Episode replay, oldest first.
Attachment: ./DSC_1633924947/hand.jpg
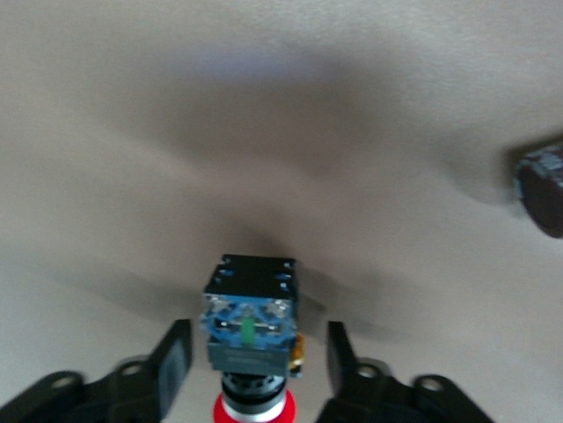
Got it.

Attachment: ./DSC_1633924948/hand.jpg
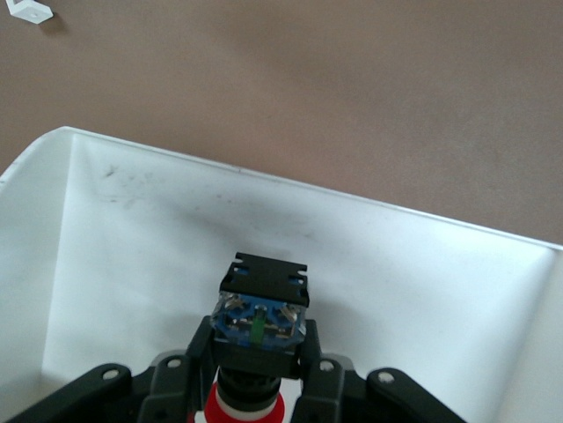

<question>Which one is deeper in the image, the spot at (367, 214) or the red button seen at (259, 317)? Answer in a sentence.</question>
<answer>As for the red button seen at (259, 317) and the spot at (367, 214), the farther away is the spot at (367, 214).</answer>
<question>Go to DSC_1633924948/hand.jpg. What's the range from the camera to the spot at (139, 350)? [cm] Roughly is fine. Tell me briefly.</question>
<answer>The scene depth at the spot at (139, 350) is 20 centimeters.</answer>
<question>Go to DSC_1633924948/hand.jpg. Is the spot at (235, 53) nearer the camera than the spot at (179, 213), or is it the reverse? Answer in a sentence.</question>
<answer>Between the spot at (235, 53) and the spot at (179, 213), the one more in the foreground is the spot at (179, 213).</answer>
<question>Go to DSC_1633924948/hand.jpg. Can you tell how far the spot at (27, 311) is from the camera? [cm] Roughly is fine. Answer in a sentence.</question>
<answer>From the lens, the spot at (27, 311) is about 19 centimeters away.</answer>
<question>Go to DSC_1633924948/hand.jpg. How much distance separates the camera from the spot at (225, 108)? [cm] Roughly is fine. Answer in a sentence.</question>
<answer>The spot at (225, 108) has a depth from the camera of 31 centimeters.</answer>
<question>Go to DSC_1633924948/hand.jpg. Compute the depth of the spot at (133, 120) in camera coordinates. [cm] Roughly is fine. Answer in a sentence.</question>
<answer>Seen from the camera, the spot at (133, 120) lies at a depth of 33 centimeters.</answer>
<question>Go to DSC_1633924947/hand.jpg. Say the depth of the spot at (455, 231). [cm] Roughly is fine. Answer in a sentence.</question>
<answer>The estimated depth of the spot at (455, 231) from the camera is 13 centimeters.</answer>
